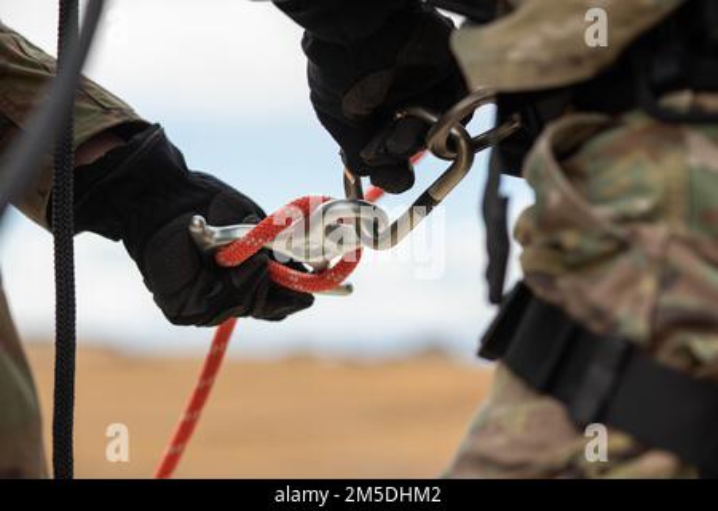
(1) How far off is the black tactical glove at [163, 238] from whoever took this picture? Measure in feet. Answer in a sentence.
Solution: That's 4.6 ft.
